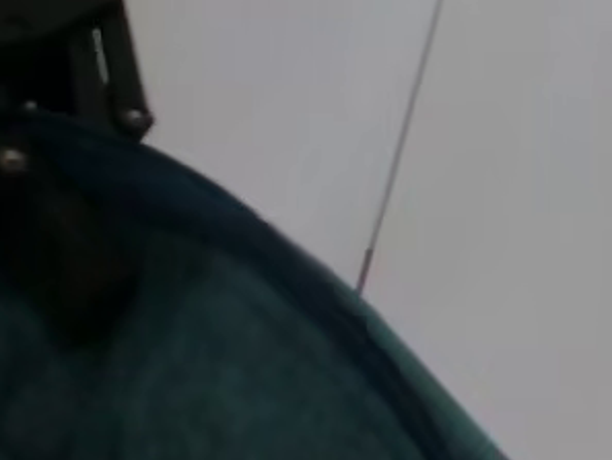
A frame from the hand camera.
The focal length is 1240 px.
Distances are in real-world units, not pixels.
distance from pixel <275, 73> to pixel <561, 438> is roughly 0.278 m
Pixel <198, 116> and pixel <532, 246> sit about 0.285 m from each other.
The estimated distance from pixel <409, 279> to pixel <262, 112> is 0.163 m.
From the viewpoint of this photo, pixel <409, 279> is 0.574 m away.
The z-distance from the camera to pixel <561, 438> is 0.498 m.
From where the picture was taken, pixel <275, 73> is about 0.684 m away.
Pixel <262, 112> is at a depth of 0.691 m.
